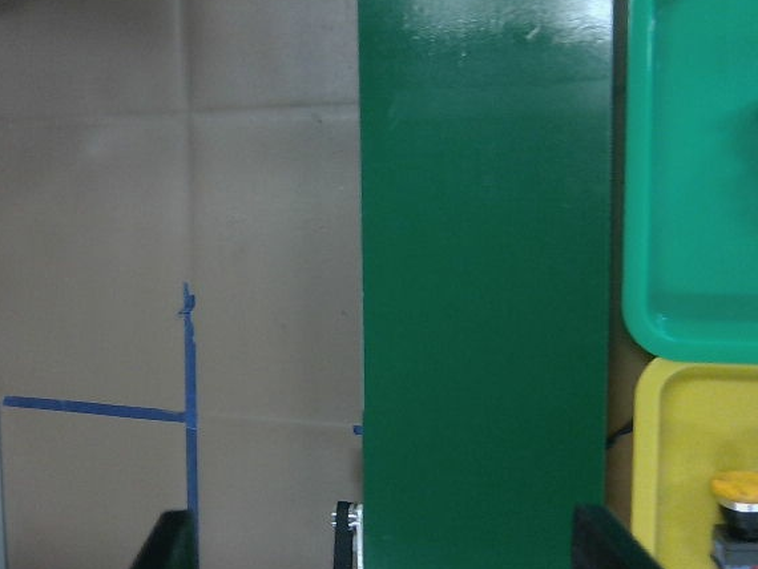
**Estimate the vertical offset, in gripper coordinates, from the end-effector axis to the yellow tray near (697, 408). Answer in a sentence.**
It's 4.0 cm down.

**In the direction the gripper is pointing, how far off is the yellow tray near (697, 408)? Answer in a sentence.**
That'd be 25.3 cm.

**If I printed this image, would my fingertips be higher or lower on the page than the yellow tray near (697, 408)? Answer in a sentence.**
The fingertips are lower in the image.

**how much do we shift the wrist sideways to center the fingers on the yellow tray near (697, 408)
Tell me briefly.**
Probably 23.3 cm to the right.

